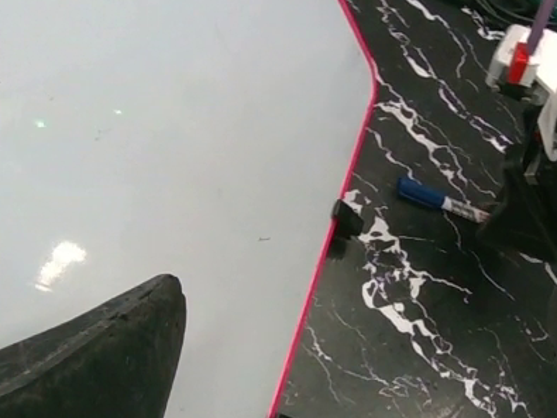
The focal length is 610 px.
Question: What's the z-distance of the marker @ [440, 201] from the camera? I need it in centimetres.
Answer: Somewhere near 49.0 cm.

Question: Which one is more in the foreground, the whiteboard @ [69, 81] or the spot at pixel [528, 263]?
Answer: Pretty sure it's the whiteboard @ [69, 81].

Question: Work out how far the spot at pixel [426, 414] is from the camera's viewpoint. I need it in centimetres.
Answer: Around 41.6 cm.

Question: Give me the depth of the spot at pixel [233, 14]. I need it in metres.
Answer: It's about 0.320 m away.

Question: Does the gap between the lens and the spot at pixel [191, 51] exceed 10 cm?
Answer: Yes.

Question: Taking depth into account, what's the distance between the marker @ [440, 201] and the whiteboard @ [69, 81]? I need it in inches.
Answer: Around 12.9 in.

